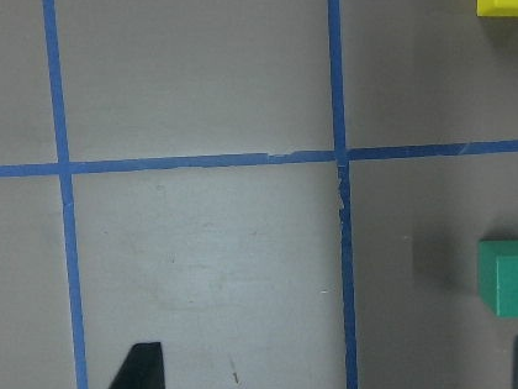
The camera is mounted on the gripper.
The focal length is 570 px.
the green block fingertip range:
0.327 meters
